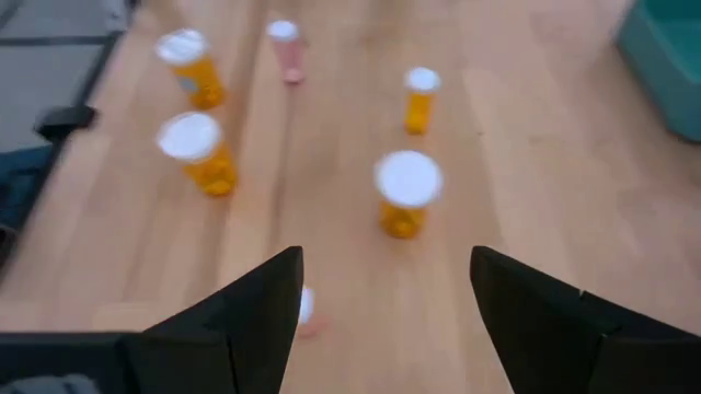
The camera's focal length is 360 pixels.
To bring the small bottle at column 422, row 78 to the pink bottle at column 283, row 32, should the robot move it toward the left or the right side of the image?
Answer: left
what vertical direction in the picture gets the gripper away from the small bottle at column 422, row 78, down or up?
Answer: down
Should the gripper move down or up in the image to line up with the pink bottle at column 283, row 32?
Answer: up
